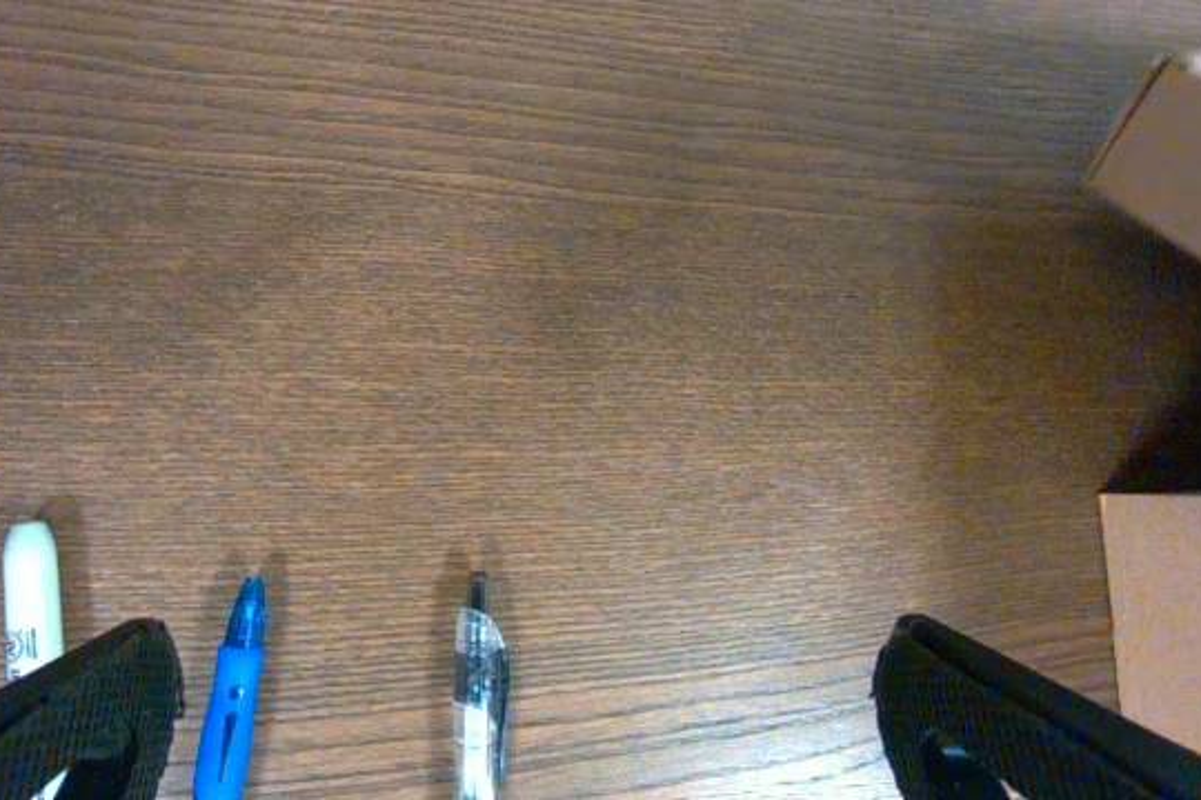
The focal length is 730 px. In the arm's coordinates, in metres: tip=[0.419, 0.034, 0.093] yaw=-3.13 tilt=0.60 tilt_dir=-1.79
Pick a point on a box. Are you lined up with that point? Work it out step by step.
Box: pixel (1168, 174)
Going straight down, the gripper lands at: (477, 572)
Gap right in the image ≈ 0.197 m
Gap up in the image ≈ 0.117 m
Image right, in the arm's axes = (cos(yaw), sin(yaw)) = (cos(-3.13), sin(-3.13)) = (-1.000, -0.012)
Image up, in the arm's axes = (-sin(yaw), cos(yaw)) = (0.012, -1.000)
Move = gap right × image right + gap up × image up = 0.197 × (-1.000, -0.012) + 0.117 × (0.012, -1.000) = (-0.196, -0.119) m
Target = tip + move = (0.419, 0.034) + (-0.196, -0.119) = (0.223, -0.085) m
Length of the move = √((-0.196)² + (-0.119)²) = 0.229 m
Lined up (within 0.02 m)? 0.229 ≥ 0.02, so no
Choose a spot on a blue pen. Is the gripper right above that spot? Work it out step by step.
Blue pen: pixel (223, 752)
Going straight down, the gripper lands at: (477, 572)
Gap right in the image ≈ -0.060 m
Gap up in the image ≈ -0.040 m
Image right, in the arm's axes = (cos(yaw), sin(yaw)) = (cos(-3.13), sin(-3.13)) = (-1.000, -0.012)
Image up, in the arm's axes = (-sin(yaw), cos(yaw)) = (0.012, -1.000)
Move = gap right × image right + gap up × image up = -0.060 × (-1.000, -0.012) + (-0.040) × (0.012, -1.000) = (0.060, 0.041) m
Target = tip + move = (0.419, 0.034) + (0.060, 0.041) = (0.479, 0.075) m
Length of the move = √(0.060² + 0.041²) = 0.073 m
Lined up (within 0.02 m)? 0.073 ≥ 0.02, so no
